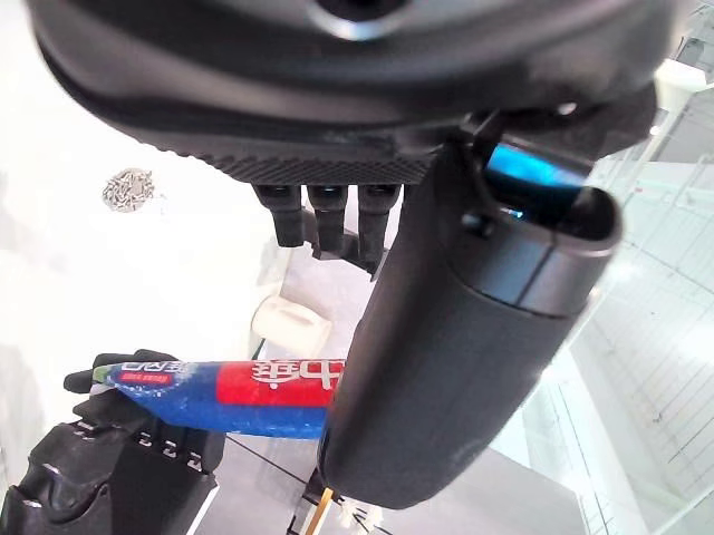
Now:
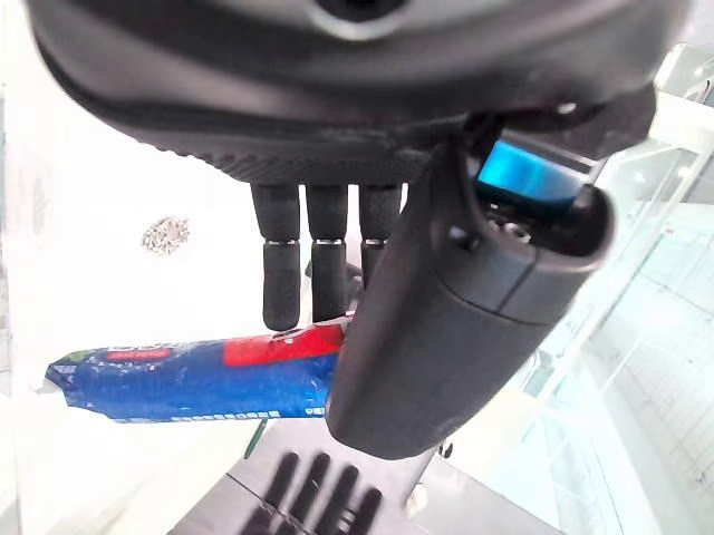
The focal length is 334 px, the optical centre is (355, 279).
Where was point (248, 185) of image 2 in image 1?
on the gripper
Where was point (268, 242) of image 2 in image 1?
moved
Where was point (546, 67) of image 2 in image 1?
on the gripper
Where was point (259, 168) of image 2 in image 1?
on the gripper
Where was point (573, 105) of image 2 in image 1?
on the gripper
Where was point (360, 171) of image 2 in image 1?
on the gripper
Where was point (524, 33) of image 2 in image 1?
on the gripper
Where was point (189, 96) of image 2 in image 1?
on the gripper
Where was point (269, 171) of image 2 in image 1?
on the gripper
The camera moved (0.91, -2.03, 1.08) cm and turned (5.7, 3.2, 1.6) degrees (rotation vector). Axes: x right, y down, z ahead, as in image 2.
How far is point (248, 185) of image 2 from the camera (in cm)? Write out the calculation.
Match in image 1: it moves with the camera, so can't triangulate
Depth by eye ~ 4.6 cm
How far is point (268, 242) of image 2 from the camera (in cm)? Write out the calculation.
Match in image 1: it moved, so can't triangulate
Depth by eye ~ 4.6 cm
